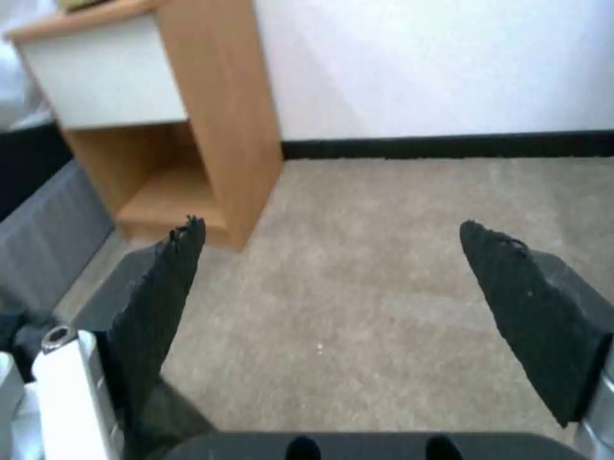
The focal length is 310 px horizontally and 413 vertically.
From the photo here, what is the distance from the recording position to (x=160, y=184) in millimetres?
917

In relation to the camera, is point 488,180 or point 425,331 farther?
point 488,180

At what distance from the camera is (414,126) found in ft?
2.664

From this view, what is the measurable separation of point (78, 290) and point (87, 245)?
0.346 ft

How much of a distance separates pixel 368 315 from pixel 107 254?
0.750m

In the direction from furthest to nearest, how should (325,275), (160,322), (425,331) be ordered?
(325,275) > (425,331) > (160,322)

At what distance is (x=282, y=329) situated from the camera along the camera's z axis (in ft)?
2.001

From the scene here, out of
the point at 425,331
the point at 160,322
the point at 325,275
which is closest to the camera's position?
the point at 160,322

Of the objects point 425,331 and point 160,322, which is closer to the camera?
point 160,322

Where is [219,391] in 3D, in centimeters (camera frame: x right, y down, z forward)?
(-15.7, 21.5, 55.8)

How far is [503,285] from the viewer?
0.319ft

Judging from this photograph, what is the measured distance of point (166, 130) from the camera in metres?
1.019

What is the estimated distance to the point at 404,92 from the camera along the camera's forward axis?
0.777 m

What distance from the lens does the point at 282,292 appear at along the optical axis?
0.668 m

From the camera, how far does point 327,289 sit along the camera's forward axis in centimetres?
64.8

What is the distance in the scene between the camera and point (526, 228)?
2.088ft

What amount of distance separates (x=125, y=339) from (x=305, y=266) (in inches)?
24.80

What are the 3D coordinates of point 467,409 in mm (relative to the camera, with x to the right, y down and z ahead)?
(239, 198, 460)

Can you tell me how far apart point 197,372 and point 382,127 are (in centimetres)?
63.1

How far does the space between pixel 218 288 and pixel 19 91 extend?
21.84 inches

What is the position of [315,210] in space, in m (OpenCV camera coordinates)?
(0.023, -0.041, 0.812)

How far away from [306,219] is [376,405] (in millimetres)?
399
